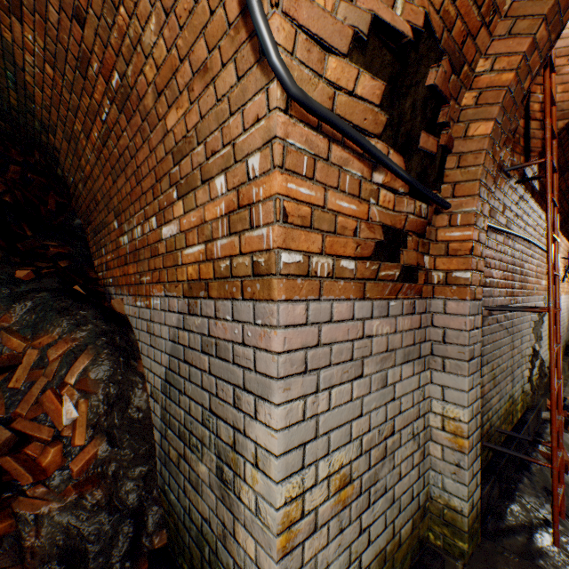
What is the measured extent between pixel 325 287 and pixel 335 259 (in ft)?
0.44

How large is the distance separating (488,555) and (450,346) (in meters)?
1.29

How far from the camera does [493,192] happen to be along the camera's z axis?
2559mm

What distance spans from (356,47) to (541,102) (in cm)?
309

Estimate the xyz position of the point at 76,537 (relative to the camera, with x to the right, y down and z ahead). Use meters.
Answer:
(-1.20, 1.46, 1.64)

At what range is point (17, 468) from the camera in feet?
5.81

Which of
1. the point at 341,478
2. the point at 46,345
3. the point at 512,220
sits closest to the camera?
the point at 341,478

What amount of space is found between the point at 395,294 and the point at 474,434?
1.09 m

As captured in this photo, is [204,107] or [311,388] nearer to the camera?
[311,388]

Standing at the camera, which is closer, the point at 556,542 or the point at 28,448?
the point at 28,448

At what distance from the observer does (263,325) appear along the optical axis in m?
1.07

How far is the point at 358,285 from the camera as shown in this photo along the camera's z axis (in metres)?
1.33

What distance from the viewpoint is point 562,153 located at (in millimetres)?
3309

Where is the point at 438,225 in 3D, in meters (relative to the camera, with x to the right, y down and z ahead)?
(1.00, -0.38, 1.85)

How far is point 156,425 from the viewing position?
78.4 inches

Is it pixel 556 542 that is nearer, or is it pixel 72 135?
pixel 556 542

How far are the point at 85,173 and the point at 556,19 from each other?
4.02 metres

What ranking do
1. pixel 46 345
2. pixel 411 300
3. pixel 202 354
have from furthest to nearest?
1. pixel 46 345
2. pixel 411 300
3. pixel 202 354

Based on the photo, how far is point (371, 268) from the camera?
1358mm

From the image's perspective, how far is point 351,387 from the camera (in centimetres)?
130

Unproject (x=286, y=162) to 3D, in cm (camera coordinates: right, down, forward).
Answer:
(1, -43, 100)

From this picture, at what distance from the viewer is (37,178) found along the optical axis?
13.4ft

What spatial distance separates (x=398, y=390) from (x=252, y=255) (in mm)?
1152
